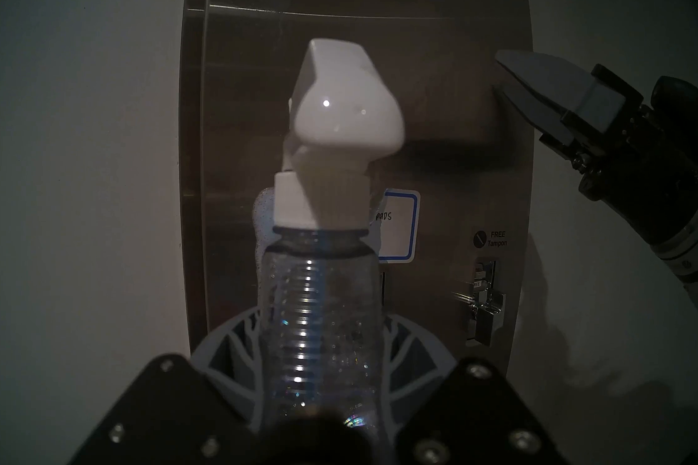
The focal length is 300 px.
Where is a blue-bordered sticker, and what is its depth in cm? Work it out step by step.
Position in the image: (399, 225)
Endpoints: (392, 263), (399, 189)
Apparent size = √((399 − 392)² + (263 − 189)²) = 74 px
Actual size ≈ 5.9 cm
Distance from the camera = focal length × actual size / apparent size = 300 × 5.9 / 74 = 23.9 cm
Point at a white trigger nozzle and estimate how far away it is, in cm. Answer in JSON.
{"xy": [340, 102], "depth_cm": 8.1}
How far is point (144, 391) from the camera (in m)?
0.068
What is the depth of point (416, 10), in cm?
21.9
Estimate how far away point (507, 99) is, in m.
0.261
